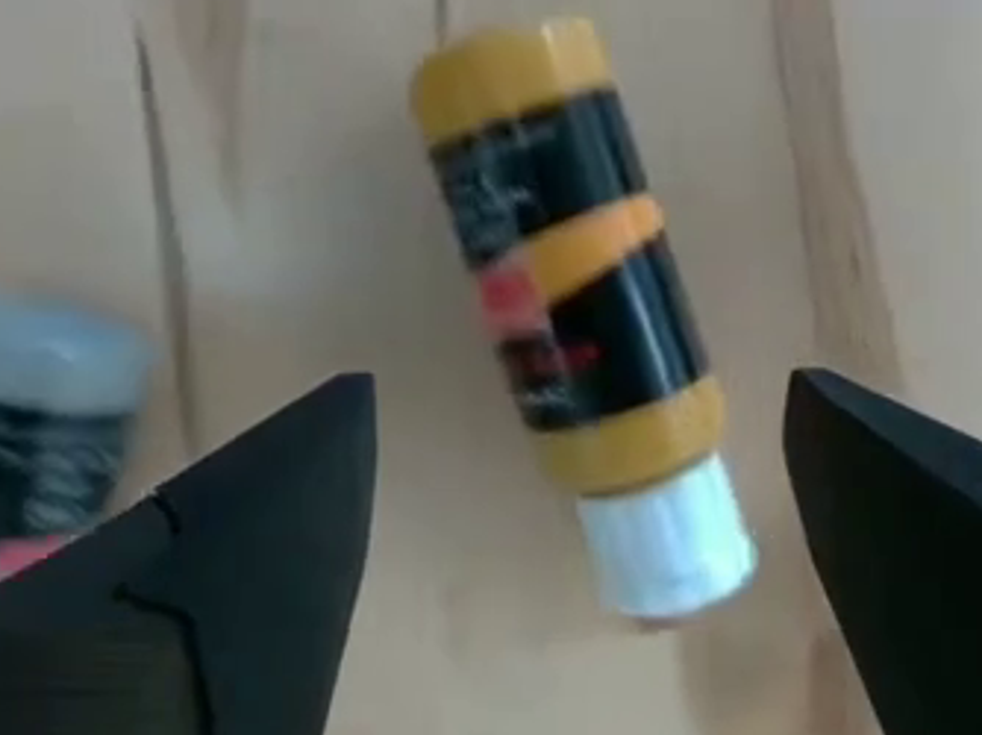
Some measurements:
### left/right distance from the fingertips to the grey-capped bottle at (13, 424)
86 mm left

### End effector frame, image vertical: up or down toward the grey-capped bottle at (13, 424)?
down

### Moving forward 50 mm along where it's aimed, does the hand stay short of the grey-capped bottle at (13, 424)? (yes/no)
no

